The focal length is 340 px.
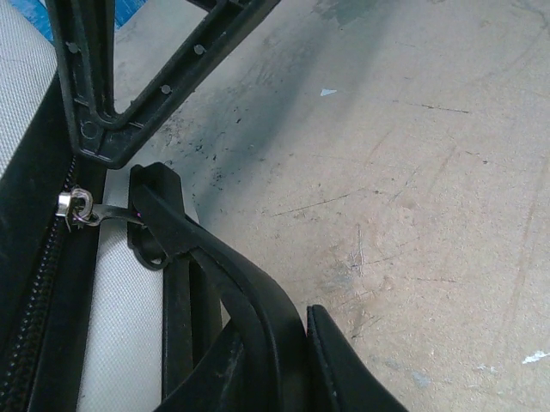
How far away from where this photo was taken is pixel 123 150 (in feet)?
0.338

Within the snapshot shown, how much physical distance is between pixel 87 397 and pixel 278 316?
65mm

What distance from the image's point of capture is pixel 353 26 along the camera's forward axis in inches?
12.49

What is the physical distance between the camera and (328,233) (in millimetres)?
196

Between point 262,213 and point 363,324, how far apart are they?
98 millimetres

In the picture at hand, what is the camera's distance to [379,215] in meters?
0.190

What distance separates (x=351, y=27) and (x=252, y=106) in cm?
12.4

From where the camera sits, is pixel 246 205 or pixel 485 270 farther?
pixel 246 205

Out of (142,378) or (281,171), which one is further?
(281,171)

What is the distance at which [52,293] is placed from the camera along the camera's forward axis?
3.75 inches

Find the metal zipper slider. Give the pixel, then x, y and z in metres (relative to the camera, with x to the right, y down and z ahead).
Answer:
(76, 206), at (-0.065, 0.000, 0.109)

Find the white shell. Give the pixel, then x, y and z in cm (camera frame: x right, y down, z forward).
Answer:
(129, 326), at (-5.0, 4.0, 11.2)

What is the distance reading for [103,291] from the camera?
0.368ft

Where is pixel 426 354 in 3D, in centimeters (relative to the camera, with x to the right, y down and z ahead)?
(6.4, 6.3, 14.3)

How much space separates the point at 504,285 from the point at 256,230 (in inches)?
5.34

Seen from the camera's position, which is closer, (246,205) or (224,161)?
(246,205)

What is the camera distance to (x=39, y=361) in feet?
0.279

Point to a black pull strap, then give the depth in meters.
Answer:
(215, 266), 0.084 meters

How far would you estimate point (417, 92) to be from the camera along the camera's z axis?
0.773 ft

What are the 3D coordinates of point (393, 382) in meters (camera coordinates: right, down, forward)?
(0.050, 0.075, 0.142)

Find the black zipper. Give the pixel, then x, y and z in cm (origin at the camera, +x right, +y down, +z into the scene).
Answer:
[39,292], at (-6.5, 2.3, 9.1)
